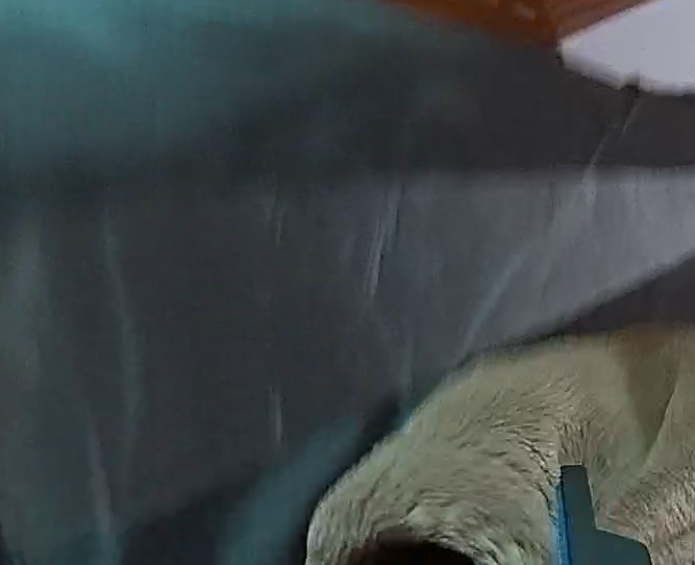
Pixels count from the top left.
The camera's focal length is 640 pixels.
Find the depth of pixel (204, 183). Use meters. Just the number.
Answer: 0.118
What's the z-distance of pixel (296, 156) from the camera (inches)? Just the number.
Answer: 5.3
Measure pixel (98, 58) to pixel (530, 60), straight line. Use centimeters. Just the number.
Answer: 17.5
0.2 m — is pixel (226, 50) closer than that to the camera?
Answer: Yes.
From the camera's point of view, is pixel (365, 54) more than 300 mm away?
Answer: No.
